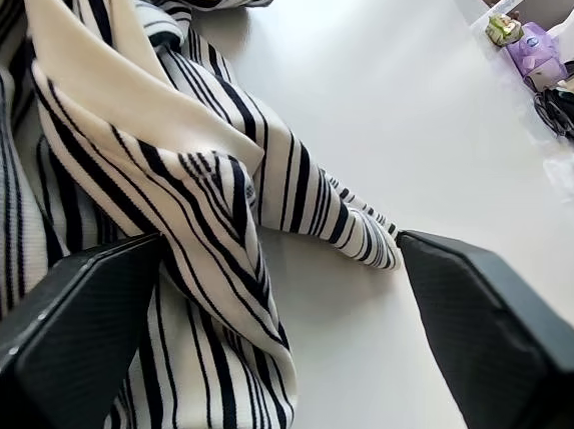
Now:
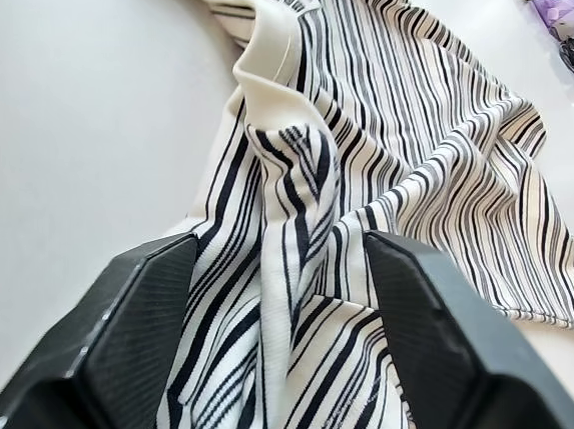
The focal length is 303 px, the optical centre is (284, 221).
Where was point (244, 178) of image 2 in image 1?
moved
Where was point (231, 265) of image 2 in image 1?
moved
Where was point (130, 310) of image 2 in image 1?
on the gripper
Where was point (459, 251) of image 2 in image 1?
out of view
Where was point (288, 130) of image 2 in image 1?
moved
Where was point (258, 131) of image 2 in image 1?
moved
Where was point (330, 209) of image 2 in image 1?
moved
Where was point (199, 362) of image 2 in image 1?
moved
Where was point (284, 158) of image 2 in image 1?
moved
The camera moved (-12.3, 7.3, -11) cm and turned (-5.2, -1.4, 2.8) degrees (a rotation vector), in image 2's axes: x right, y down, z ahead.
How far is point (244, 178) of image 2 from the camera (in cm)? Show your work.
Same point in image 1: it moved, so can't triangulate
Estimated depth ≈ 11.4 cm
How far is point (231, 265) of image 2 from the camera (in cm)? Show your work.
Same point in image 1: it moved, so can't triangulate
Estimated depth ≈ 10.0 cm
